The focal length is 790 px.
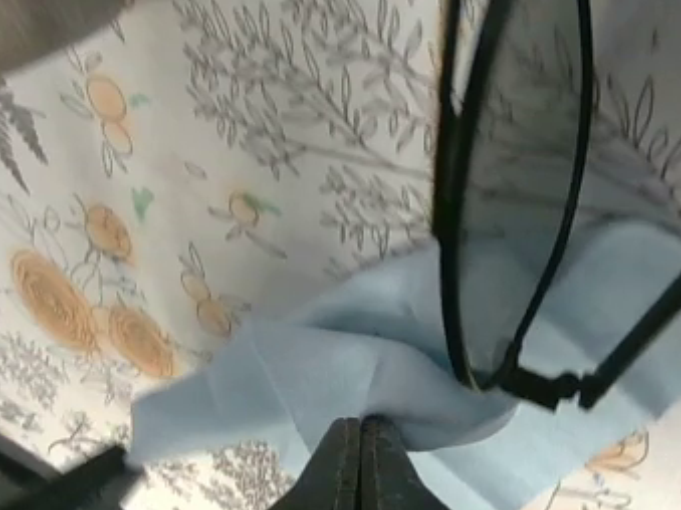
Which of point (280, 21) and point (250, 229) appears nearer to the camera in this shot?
point (280, 21)

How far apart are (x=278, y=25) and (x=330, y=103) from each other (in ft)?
0.06

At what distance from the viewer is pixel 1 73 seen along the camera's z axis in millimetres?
114

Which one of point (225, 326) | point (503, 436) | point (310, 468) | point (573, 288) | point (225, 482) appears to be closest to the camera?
point (310, 468)

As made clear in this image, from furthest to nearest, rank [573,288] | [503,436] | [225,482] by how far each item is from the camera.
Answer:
[225,482], [503,436], [573,288]

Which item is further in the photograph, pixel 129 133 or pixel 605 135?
pixel 129 133

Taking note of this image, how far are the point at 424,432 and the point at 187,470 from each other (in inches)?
5.93

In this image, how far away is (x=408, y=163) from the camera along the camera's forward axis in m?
0.15

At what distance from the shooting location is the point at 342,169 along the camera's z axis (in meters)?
0.16

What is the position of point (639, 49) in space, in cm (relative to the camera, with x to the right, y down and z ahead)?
(4.2, -2.9, 11.2)

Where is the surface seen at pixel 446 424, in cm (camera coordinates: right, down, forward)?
(2.0, 3.2, 14.4)

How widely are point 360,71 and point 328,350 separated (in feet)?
0.18

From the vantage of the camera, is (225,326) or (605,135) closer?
(605,135)

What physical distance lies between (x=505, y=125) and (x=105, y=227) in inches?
5.04

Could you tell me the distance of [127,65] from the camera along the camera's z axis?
0.18 meters

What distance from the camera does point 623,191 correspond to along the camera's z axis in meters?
0.12

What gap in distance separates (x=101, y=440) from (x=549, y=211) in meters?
0.23

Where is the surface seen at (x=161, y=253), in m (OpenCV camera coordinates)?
(-0.047, 0.000, 0.210)

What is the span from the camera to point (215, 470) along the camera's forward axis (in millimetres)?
259

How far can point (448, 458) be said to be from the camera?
0.18 m

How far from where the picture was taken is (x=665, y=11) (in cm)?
10.8

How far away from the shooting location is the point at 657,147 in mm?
118
